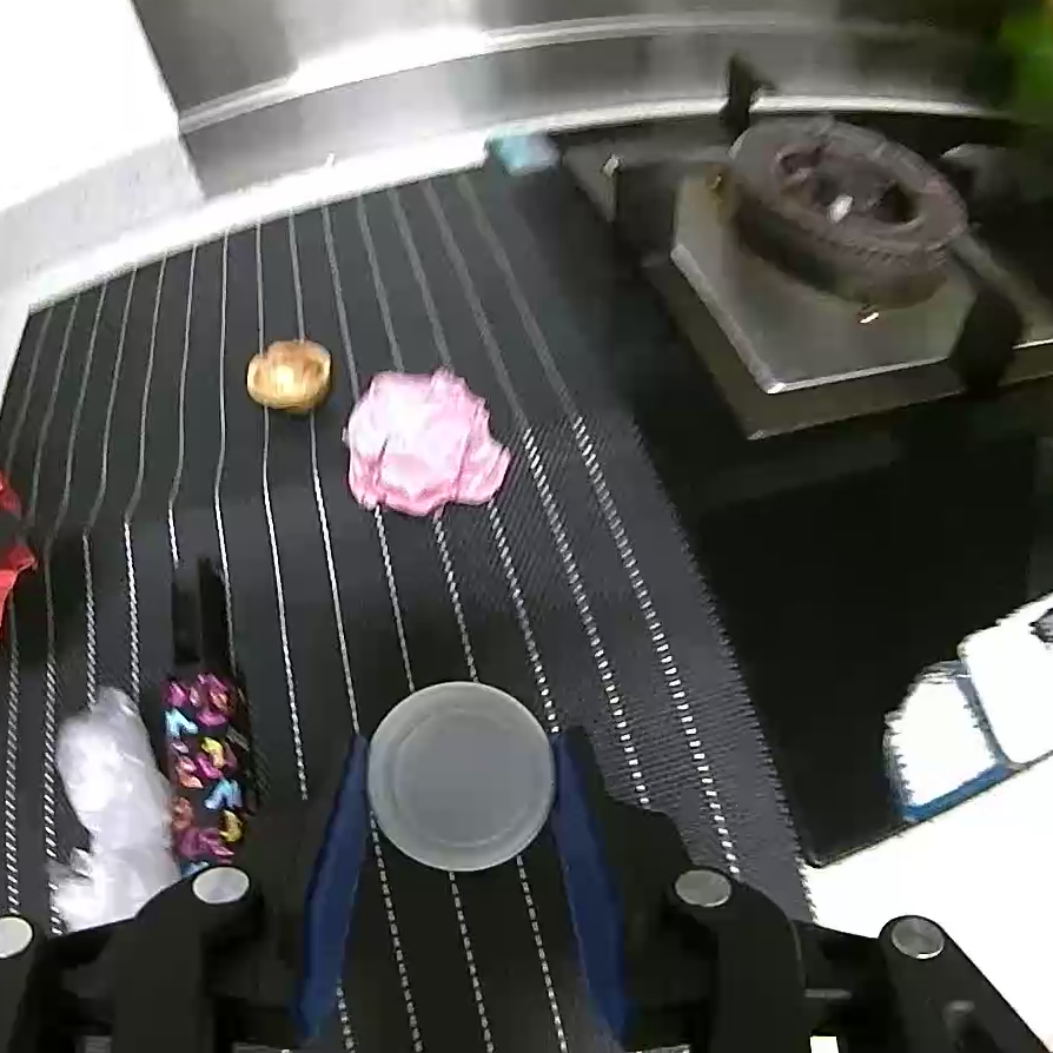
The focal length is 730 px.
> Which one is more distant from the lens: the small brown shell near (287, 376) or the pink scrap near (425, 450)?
the small brown shell
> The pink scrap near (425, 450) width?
~5.0 centimeters
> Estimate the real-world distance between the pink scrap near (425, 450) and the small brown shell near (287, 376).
~9.0 centimeters
